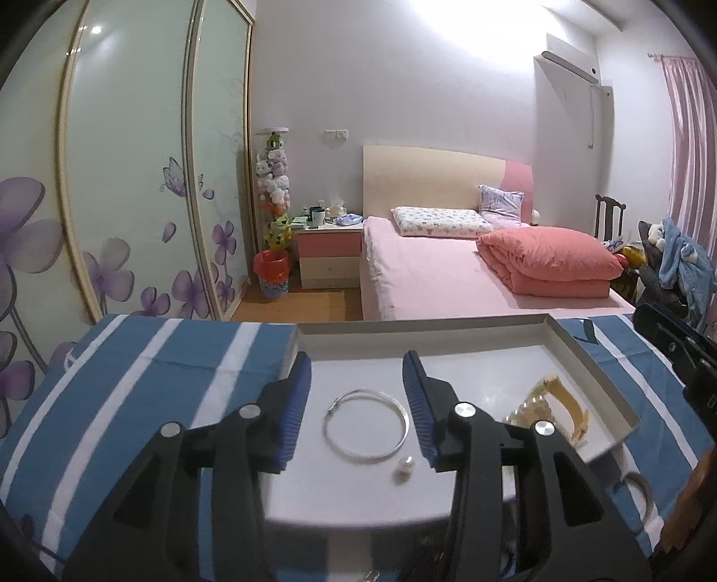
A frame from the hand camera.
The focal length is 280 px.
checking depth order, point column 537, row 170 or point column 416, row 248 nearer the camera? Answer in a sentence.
Point column 416, row 248 is closer to the camera.
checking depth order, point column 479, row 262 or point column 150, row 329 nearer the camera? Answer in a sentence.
Point column 150, row 329 is closer to the camera.
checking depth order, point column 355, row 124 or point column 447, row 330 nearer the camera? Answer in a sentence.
Point column 447, row 330 is closer to the camera.
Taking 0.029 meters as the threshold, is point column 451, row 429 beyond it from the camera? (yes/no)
Yes
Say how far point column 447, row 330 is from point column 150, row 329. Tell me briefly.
Straight line: 0.41 meters.
